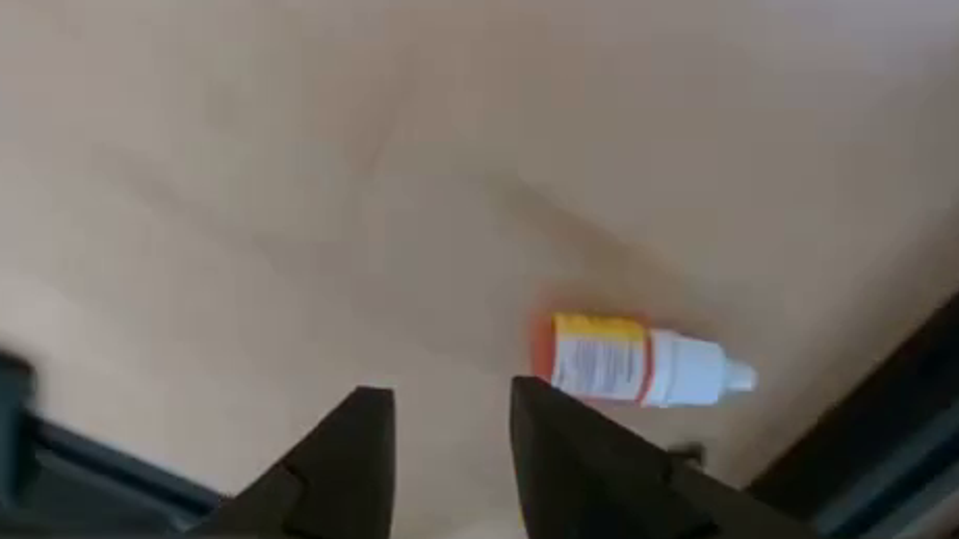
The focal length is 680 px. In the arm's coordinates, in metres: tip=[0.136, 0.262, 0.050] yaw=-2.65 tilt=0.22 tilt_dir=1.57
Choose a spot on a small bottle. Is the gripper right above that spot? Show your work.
Small bottle: at (608, 358)
Where the gripper would land: (460, 255)
Offset right in the picture ≈ 0.033 m
Offset up in the picture ≈ -0.017 m
Picture right, in the arm's axes = (cos(yaw), sin(yaw)) = (cos(-2.65), sin(-2.65)) = (-0.882, -0.472)
Picture up, in the arm's axes = (-sin(yaw), cos(yaw)) = (0.472, -0.882)
Move = offset right × picture right + offset up × picture up = 0.033 × (-0.882, -0.472) + (-0.017) × (0.472, -0.882) = (-0.037, -0.001) m
Goal = tip + move = (0.136, 0.262) + (-0.037, -0.001) = (0.099, 0.261) m
Length of the move = √((-0.037)² + (-0.001)²) = 0.037 m
Lined up (within 0.02 m)? 0.037 ≥ 0.02, so no
